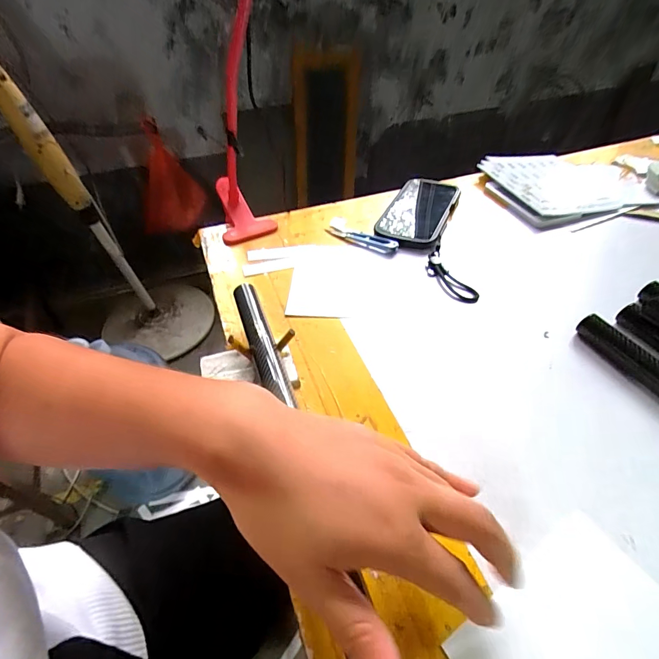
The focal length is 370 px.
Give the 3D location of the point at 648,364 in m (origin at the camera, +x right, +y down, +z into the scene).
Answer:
(0.269, 0.030, 0.314)

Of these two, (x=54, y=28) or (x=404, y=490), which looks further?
(x=54, y=28)

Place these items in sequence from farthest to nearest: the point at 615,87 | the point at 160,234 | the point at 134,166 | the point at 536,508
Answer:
the point at 615,87 > the point at 160,234 > the point at 134,166 > the point at 536,508

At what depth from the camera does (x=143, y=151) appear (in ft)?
3.754

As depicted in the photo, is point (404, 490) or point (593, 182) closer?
point (404, 490)

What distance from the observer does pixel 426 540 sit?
0.537 ft

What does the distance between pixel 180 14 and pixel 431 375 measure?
1319 mm

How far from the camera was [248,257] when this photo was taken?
462mm

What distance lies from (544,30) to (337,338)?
5.638 feet

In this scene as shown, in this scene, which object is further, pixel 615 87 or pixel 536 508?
pixel 615 87

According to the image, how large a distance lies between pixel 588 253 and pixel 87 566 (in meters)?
0.657

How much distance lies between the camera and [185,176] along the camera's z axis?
4.327 feet

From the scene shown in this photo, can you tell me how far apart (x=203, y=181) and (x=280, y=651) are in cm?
143.9

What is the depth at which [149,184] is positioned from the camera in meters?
1.319

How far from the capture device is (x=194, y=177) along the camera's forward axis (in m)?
1.413

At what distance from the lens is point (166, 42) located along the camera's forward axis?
1.135m

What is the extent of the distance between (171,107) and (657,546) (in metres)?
1.532

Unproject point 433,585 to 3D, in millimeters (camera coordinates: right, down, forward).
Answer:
(46, 113, 164)

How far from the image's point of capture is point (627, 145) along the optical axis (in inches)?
25.58

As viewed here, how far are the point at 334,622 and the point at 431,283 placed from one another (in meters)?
0.349

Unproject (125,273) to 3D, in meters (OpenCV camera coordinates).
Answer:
(-0.674, -0.187, 1.230)

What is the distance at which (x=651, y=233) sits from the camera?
1.568 ft

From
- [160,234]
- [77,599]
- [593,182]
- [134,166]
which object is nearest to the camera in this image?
[77,599]
